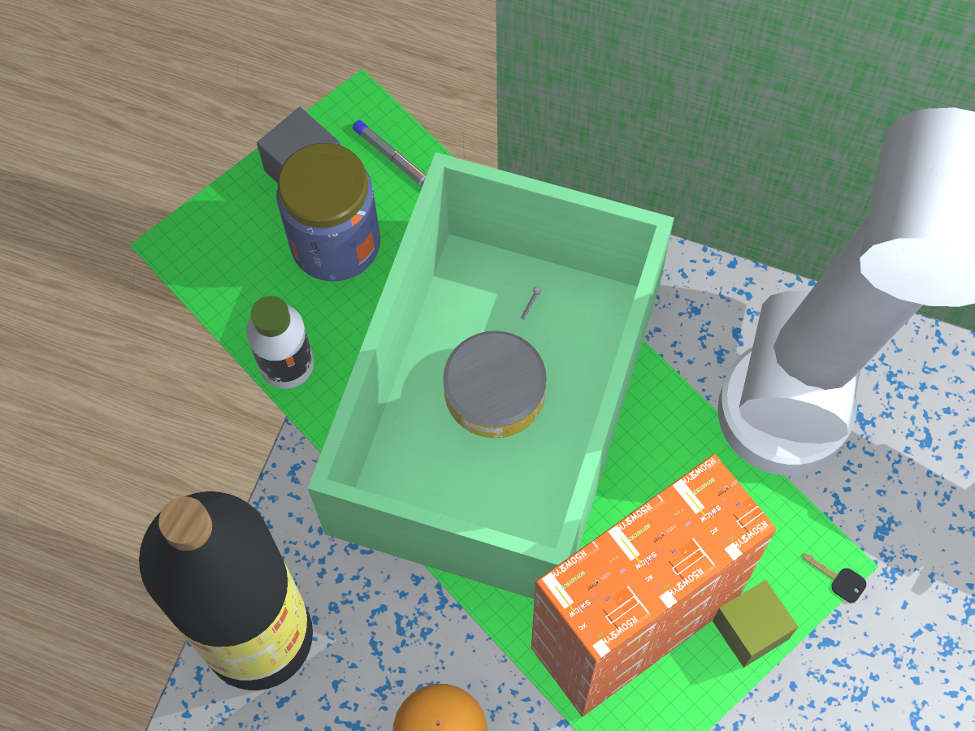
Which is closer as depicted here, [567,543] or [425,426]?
[567,543]

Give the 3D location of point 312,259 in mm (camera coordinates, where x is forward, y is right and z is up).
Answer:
(1330, -147, 89)

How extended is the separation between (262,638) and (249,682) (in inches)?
4.49

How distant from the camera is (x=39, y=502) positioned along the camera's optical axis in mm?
2235

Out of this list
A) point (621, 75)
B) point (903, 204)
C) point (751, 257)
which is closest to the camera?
point (903, 204)

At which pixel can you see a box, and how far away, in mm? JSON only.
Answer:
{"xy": [647, 583], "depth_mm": 1053}

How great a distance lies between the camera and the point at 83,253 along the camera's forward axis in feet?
7.827

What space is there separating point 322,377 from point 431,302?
114 mm

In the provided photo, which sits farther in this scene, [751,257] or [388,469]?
[751,257]

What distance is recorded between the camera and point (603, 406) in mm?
1194

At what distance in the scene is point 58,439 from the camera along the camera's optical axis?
227.1 centimetres

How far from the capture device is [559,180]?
6.309 ft

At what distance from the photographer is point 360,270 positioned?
1.362 m

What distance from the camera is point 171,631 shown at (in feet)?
7.091

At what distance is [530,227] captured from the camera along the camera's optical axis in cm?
132.4

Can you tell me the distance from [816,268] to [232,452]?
0.877 meters

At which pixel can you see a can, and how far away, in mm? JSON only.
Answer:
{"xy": [495, 384], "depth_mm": 1291}

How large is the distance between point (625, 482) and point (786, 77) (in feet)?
1.653

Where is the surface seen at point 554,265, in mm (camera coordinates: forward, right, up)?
(1370, 58, 87)
